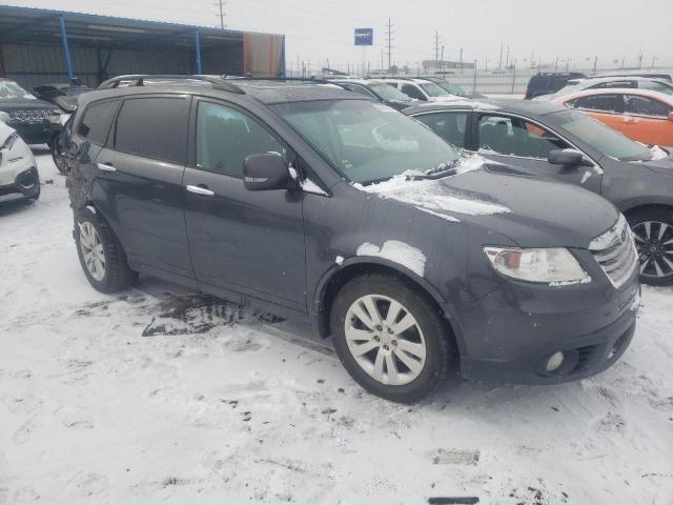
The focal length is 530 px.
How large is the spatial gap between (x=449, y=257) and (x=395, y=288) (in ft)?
1.10

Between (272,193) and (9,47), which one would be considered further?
(9,47)

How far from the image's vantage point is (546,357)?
8.30 feet

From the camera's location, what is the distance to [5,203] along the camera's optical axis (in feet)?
24.9

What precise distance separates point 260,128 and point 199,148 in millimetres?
553

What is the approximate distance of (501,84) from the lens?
41938 millimetres

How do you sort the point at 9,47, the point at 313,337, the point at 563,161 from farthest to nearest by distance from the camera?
the point at 9,47 > the point at 563,161 > the point at 313,337

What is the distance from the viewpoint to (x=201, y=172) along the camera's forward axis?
3.51m

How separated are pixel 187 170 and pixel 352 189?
51.1 inches

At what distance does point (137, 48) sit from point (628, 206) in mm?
28573

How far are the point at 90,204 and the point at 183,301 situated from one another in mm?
1111

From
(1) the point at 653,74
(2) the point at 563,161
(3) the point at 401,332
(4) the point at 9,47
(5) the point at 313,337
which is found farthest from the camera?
(4) the point at 9,47

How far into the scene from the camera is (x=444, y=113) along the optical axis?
546cm

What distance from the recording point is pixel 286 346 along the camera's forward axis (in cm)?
361

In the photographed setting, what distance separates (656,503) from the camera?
7.39 ft

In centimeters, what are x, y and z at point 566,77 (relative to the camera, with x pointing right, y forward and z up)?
(847, 1948, 646)

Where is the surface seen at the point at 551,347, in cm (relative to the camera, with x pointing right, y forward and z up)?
(102, 250, -45)

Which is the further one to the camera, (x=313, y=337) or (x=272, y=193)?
(x=313, y=337)

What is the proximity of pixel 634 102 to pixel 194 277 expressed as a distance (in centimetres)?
738

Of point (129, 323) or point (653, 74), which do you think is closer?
point (129, 323)

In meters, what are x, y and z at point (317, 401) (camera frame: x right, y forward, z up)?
(-0.11, 3.00, -0.85)

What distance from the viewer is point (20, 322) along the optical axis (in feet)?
13.2

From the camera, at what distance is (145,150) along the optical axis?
3885mm
